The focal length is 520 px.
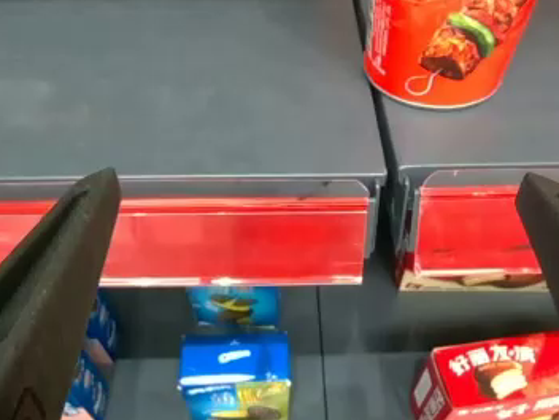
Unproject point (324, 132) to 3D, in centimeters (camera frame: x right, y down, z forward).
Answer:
(2.0, -3.3, 22.4)

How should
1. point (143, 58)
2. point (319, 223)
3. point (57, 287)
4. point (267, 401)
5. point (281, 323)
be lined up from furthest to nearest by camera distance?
point (281, 323), point (267, 401), point (143, 58), point (319, 223), point (57, 287)

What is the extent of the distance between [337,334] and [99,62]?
40.6 cm

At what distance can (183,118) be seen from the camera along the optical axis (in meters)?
0.23

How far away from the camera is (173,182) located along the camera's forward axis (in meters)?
0.21

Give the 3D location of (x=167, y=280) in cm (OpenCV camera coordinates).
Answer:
(-4.7, 2.9, 21.7)

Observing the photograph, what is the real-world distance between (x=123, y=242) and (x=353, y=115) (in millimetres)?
112

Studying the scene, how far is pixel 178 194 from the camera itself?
21.0 cm

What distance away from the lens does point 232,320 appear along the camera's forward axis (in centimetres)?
55.7

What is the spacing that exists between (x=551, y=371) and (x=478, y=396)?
0.07 meters

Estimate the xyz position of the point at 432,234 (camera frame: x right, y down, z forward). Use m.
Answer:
(0.062, 0.010, 0.210)

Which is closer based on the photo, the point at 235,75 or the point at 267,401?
the point at 235,75

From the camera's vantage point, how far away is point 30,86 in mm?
247

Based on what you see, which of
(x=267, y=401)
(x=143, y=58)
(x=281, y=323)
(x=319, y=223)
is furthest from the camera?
(x=281, y=323)

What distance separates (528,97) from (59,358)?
22.2 cm

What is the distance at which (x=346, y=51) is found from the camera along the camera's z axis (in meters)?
0.26

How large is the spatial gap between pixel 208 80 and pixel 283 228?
0.09m

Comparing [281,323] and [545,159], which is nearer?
[545,159]

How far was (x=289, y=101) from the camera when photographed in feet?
0.78

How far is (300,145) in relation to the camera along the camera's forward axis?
0.22 metres

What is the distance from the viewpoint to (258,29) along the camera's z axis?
0.27 meters

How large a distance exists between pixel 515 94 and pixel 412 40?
62 millimetres

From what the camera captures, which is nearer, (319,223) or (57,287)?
(57,287)
